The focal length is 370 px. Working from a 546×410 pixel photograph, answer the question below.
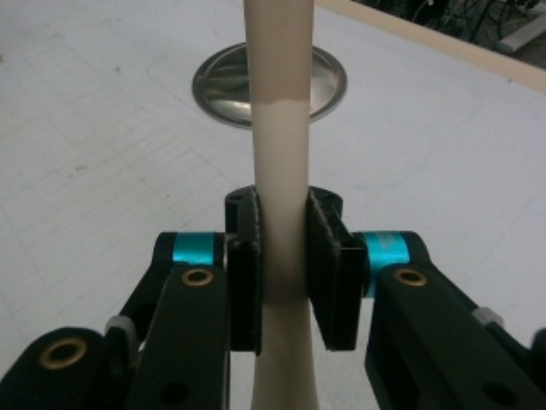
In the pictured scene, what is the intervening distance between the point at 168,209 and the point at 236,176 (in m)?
0.057

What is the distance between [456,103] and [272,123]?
305 mm

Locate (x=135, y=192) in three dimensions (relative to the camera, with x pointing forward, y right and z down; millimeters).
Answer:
(274, -104, -10)

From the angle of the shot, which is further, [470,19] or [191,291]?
[470,19]

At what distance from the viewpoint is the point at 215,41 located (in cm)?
40.9

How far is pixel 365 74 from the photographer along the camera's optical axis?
364mm

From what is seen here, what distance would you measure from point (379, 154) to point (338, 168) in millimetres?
36

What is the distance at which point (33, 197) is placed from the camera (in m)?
0.271

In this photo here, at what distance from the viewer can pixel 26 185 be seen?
10.96 inches

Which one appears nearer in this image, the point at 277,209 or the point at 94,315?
the point at 277,209

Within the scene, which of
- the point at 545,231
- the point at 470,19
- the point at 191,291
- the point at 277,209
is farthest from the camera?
the point at 470,19

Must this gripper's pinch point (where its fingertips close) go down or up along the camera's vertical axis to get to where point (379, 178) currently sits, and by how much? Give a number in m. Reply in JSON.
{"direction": "up", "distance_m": 0.026}

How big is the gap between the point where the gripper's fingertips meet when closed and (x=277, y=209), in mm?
20

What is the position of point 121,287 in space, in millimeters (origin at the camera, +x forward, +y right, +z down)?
(225, -95, 52)

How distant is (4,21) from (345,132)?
1.556ft

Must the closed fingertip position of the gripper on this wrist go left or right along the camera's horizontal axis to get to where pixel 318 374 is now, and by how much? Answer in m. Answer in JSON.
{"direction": "right", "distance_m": 0.024}

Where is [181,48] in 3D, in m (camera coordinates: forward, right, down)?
(0.402, -0.101, -0.173)

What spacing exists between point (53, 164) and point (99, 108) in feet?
0.250

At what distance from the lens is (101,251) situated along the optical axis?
24.2 centimetres

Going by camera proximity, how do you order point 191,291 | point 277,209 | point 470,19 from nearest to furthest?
point 191,291 < point 277,209 < point 470,19

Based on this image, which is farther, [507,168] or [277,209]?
[507,168]

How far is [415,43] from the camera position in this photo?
1.307 feet

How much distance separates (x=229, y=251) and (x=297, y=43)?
0.047 meters

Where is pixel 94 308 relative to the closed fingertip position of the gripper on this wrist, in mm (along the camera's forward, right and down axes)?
(104, -108, 57)

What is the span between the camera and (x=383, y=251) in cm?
7.9

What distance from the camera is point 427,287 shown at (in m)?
0.068

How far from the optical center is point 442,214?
26.1 centimetres
